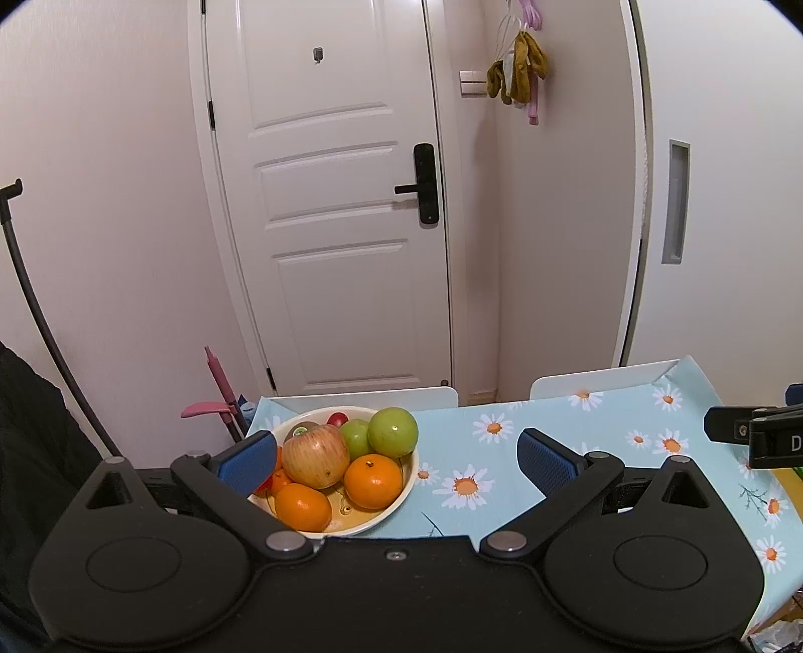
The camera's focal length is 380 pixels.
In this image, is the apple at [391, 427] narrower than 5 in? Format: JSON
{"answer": true}
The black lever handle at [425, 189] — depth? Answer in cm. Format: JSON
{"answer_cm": 116.6}
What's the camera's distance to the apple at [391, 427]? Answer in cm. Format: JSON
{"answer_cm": 38.9}
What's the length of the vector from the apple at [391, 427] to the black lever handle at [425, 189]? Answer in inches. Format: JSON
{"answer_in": 39.1}
